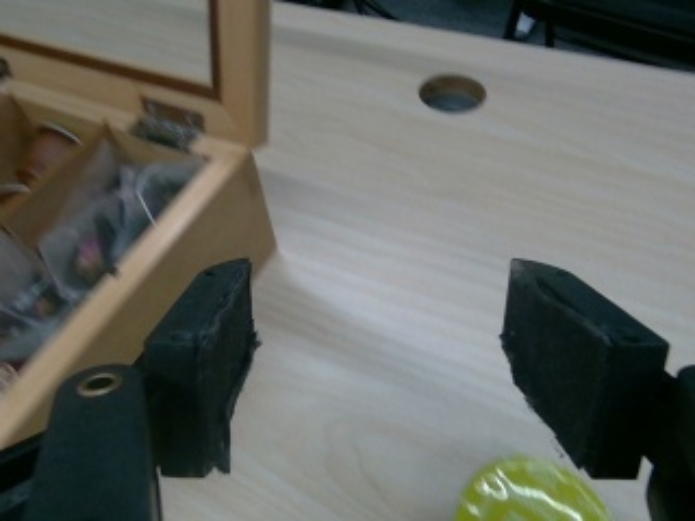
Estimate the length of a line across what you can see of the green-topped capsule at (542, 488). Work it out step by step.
Actual size ≈ 4.1 cm
Endpoints: (465, 488), (589, 488)
Size in the image = 589 - 465 = 124 px
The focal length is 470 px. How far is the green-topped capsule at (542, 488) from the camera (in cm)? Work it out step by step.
Distance from the camera = focal length · actual size / size in the image = 470 · 4.1 / 124 = 15.5 cm
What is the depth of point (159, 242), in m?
0.185
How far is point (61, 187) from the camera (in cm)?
22.1
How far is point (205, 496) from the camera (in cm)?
19.8
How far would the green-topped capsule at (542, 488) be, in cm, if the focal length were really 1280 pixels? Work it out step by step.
Distance from the camera = focal length · actual size / size in the image = 1280 · 4.1 / 124 = 42.3 cm
